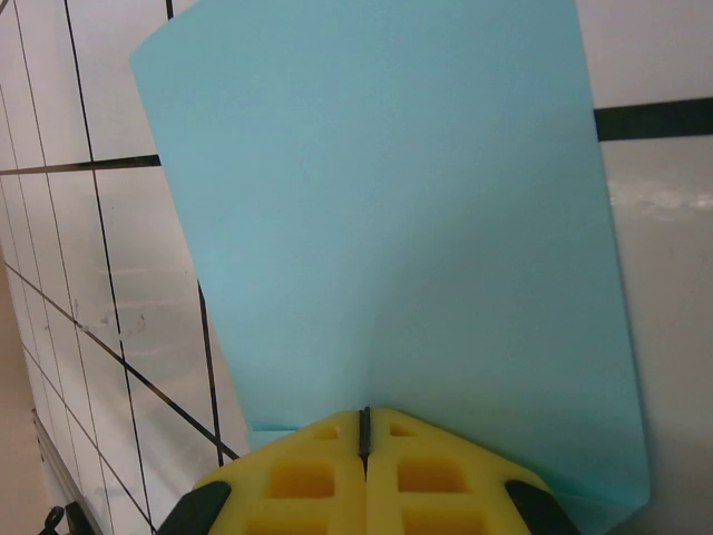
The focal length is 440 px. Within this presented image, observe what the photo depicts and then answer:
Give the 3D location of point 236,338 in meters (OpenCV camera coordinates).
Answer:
(-0.035, 0.020, 0.130)

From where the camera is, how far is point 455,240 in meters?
0.072

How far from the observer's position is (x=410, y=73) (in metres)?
0.072

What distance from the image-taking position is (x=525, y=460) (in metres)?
0.072

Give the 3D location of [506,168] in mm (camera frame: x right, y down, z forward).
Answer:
(22, -15, 64)

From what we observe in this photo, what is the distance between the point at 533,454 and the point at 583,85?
55 millimetres

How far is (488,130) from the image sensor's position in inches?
2.54

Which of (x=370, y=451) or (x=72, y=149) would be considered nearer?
(x=370, y=451)

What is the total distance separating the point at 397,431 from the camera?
0.264 ft

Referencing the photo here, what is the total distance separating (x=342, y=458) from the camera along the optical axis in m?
0.070

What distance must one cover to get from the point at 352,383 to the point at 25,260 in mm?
433

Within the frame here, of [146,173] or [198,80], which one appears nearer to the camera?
[198,80]

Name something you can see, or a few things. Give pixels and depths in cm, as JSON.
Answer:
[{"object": "paper", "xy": [390, 223], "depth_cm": 8.1}]

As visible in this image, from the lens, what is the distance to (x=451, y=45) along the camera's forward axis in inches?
2.59

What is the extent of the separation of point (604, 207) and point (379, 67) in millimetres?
44

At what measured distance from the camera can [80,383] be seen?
323 millimetres

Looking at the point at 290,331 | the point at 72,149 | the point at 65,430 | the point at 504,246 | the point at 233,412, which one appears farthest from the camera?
the point at 65,430

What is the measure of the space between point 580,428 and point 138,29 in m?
0.166
